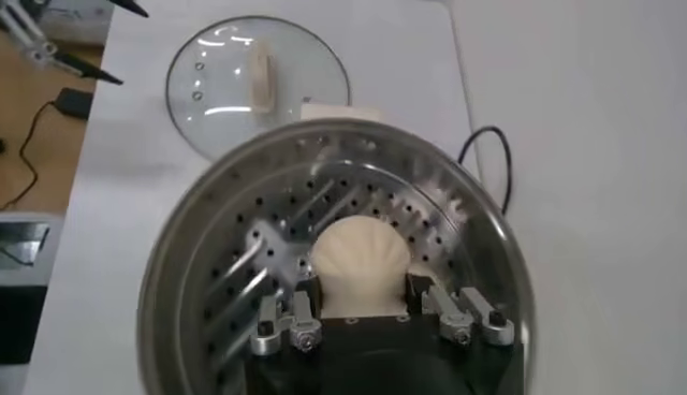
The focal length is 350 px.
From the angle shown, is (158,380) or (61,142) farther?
(61,142)

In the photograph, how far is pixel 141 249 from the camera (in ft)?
1.481

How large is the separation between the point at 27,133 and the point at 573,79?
152.7 cm

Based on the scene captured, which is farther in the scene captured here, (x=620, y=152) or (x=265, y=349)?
(x=620, y=152)

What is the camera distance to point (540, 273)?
1.826ft

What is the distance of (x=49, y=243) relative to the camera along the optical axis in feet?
2.746

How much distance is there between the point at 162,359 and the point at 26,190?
3.865 ft

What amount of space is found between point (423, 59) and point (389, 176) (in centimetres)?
37.0

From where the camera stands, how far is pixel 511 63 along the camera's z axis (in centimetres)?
67.4

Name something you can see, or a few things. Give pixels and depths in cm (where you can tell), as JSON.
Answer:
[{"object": "steamer", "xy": [215, 290], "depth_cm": 31.3}, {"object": "baozi", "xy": [359, 257]}]

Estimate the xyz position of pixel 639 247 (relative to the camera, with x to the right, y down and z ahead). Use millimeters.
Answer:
(509, 75, 609)

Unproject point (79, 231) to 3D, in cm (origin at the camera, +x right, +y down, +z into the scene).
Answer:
(-34.0, 3.5, 44.7)

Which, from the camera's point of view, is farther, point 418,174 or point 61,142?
point 61,142

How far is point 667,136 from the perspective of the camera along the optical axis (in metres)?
0.699

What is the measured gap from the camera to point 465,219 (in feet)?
1.102

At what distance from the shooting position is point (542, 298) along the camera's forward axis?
543mm

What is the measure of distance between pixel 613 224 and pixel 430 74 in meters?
0.416

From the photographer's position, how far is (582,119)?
0.667m
